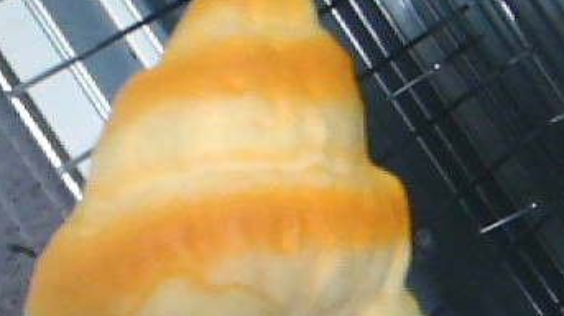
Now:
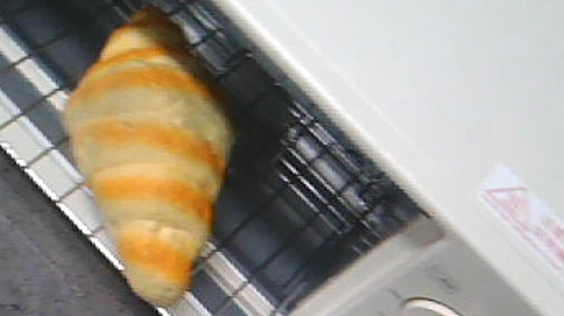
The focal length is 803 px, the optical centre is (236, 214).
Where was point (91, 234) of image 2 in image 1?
out of view
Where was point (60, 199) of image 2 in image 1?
hidden
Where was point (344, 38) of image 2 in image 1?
out of view
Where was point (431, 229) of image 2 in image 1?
out of view
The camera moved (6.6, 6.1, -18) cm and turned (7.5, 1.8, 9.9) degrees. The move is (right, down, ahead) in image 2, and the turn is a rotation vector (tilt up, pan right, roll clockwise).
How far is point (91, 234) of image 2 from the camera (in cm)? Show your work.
In image 1: out of view, so can't triangulate
Depth: about 38.9 cm
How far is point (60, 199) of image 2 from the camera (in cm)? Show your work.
In image 1: hidden, so can't triangulate
Depth: about 40.6 cm
